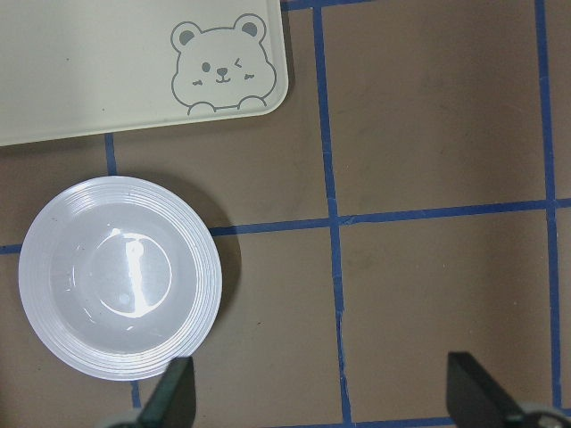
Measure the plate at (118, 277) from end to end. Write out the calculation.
Real size ≈ 22.8 cm
Edges: (119, 176), (119, 381)
Apparent size = 381 - 176 = 205 px
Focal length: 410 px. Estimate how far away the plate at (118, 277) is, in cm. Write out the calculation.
Distance = focal length * real size / apparent size = 410 * 22.8 / 205 = 45.6 cm
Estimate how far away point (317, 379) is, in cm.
48.5
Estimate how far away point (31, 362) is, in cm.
49.9
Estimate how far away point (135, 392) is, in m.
0.496
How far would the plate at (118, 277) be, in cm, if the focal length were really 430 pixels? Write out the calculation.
Distance = focal length * real size / apparent size = 430 * 22.8 / 205 = 47.8 cm
